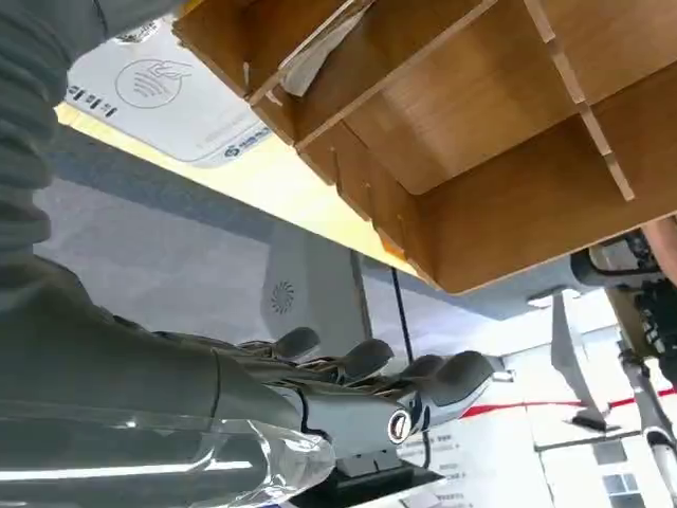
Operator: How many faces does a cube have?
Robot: A cube has six faces.
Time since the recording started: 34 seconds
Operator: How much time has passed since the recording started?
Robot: 34 seconds have passed since the recording started.
Operator: Distance of the point at [157, 237] relative to the point at [165, 101]?
Robot: 168 centimeters.
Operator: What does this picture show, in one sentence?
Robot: A dark grey robotic hand is near an open wooden box with dividers, with a white panel and a bright room in the background.
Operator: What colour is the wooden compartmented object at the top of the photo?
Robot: Brown
Operator: Measure how much further back the point at [138, 293] is relative to the point at [165, 101].
Robot: 200 centimeters.
Operator: Guess how far the point at [324, 262] is from the lens.
Robot: 127 centimeters.
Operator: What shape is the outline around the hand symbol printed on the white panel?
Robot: A circle
